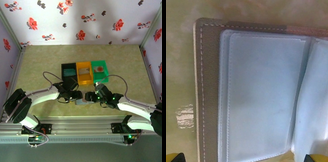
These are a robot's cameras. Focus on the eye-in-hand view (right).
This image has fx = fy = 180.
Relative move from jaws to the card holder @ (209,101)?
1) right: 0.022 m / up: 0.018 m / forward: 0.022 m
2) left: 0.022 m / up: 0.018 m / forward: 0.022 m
2
